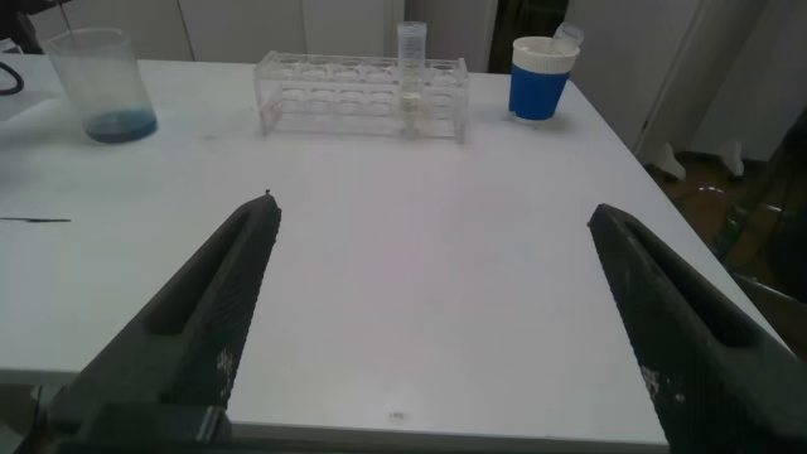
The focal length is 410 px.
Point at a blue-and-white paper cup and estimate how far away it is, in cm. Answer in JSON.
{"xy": [542, 68], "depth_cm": 47.2}
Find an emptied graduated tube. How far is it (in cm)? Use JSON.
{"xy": [410, 29], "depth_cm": 42.5}
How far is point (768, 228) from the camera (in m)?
1.346
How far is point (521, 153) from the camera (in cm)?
46.7
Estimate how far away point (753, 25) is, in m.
1.493
